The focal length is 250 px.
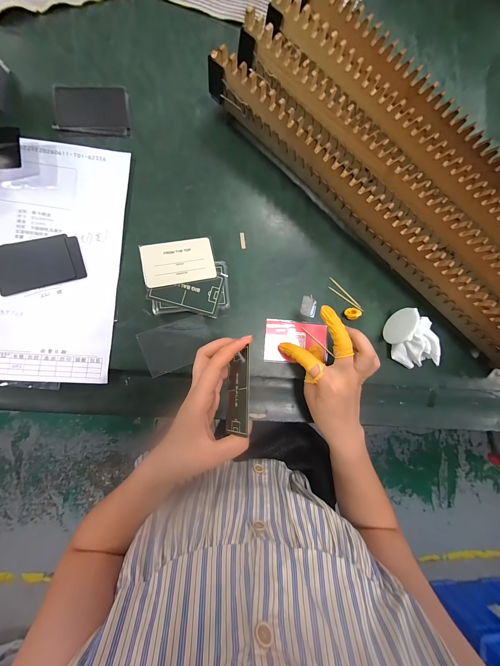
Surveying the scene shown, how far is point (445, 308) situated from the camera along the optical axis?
0.336 meters

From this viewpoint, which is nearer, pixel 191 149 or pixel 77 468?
pixel 191 149

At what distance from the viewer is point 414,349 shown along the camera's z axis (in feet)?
1.093

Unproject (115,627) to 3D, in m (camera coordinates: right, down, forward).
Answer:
(-0.100, 0.218, 0.182)

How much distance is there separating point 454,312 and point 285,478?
0.316 metres

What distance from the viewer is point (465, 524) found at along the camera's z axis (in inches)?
46.15

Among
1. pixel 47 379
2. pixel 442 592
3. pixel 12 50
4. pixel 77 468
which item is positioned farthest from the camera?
pixel 442 592

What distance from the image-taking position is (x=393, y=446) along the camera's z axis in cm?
115.8

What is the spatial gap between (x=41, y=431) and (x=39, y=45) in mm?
1152

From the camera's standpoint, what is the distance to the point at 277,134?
30.4 centimetres

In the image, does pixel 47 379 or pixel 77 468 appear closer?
pixel 47 379

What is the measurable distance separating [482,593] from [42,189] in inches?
80.24

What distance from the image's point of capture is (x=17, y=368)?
278 mm

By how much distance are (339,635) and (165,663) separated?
0.122 m

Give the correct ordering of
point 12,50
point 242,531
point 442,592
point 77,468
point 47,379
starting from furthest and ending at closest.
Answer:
point 442,592 → point 77,468 → point 12,50 → point 47,379 → point 242,531

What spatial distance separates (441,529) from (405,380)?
136.3 cm

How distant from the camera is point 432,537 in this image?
115.8 centimetres

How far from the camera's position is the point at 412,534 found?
1.131 m

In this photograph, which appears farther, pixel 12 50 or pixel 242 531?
pixel 12 50

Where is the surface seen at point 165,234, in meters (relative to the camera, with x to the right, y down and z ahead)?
(-0.109, -0.127, 0.316)

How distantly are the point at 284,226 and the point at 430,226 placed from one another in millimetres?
191

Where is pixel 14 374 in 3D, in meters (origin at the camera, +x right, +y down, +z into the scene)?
(-0.267, 0.047, 0.278)

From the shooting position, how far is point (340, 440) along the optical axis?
12.12 inches
